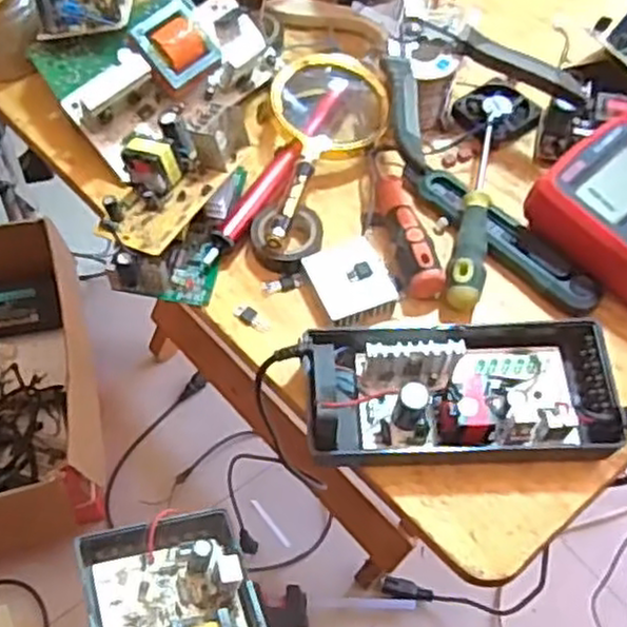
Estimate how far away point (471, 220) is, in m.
0.50
